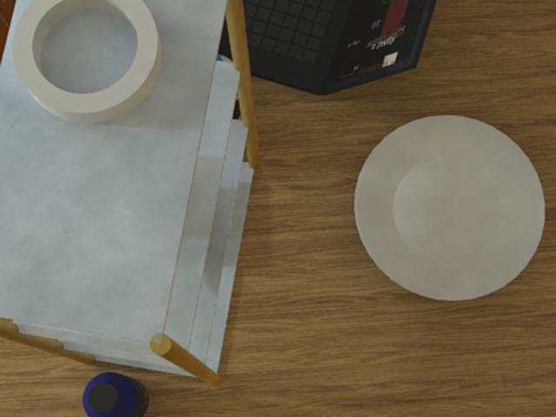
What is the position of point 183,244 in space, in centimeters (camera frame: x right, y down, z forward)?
(-8.4, 3.2, 87.5)

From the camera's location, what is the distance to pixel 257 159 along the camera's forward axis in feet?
3.974

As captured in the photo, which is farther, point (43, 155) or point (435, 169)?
point (435, 169)

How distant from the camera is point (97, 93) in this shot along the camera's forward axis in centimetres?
69.8

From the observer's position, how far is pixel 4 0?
1152 mm

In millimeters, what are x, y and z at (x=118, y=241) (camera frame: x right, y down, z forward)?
(-113, 23, 698)

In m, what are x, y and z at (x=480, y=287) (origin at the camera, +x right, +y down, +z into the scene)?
(0.247, 0.096, 1.199)

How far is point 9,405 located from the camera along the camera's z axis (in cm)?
119.4

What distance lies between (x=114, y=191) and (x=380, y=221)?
0.576 m

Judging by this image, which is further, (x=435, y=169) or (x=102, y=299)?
(x=435, y=169)

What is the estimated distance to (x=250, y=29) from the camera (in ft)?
4.213

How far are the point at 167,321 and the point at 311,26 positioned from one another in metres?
0.560

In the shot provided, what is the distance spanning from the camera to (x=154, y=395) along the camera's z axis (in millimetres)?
1194

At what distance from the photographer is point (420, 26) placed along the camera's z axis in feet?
3.593

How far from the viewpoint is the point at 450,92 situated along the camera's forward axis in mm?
1275

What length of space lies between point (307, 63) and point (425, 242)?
0.277m

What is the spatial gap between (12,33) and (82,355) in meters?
0.490

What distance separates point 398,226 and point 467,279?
10.8cm

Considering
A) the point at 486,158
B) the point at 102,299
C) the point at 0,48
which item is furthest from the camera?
the point at 486,158

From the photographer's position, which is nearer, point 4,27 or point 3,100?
point 3,100

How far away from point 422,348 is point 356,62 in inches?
14.17

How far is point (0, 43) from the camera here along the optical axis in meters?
1.161

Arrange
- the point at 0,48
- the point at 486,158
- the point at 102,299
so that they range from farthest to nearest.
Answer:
the point at 486,158, the point at 0,48, the point at 102,299
